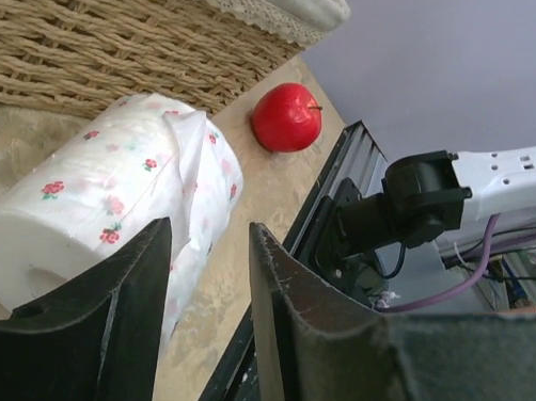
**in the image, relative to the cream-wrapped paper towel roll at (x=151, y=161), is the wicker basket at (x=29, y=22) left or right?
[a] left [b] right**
[a] left

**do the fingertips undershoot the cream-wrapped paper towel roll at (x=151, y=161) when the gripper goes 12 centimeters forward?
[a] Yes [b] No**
[b] No

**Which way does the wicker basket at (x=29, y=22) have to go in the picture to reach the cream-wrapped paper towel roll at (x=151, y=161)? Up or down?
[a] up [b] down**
[b] down

